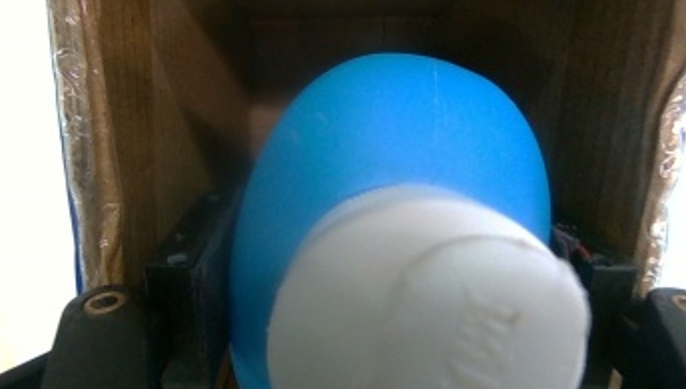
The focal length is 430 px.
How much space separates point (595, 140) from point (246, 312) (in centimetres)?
7.6

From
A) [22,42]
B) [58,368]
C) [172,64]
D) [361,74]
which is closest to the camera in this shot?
[58,368]

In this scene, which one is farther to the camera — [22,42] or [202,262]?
[22,42]

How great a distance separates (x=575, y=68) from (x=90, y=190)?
0.098 meters

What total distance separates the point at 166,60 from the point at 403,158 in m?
0.062

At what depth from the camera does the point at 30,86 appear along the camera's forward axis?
0.761 feet

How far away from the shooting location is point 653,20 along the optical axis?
73 millimetres

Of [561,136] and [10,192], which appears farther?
[10,192]

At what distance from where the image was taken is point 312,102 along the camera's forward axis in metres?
0.077

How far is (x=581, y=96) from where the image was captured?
0.300ft

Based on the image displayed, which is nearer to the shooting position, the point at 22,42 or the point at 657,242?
the point at 657,242

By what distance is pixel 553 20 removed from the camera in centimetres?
8.6

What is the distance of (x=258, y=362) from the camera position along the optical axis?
7.7 centimetres

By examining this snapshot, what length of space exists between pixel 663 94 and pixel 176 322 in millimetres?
86

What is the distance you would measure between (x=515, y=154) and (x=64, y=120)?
7.6cm

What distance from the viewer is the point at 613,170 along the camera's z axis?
3.26 inches

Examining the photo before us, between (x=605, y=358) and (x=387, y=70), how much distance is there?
6.0 centimetres

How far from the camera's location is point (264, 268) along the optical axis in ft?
0.248

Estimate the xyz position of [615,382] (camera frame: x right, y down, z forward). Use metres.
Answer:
(0.045, 0.031, 0.073)

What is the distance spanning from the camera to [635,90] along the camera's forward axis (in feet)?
0.251

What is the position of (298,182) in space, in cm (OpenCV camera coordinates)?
(-0.8, -0.2, 7.4)

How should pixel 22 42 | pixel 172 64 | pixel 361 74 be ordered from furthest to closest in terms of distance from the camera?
1. pixel 22 42
2. pixel 172 64
3. pixel 361 74

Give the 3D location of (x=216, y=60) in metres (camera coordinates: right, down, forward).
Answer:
(-0.041, -0.043, 0.139)
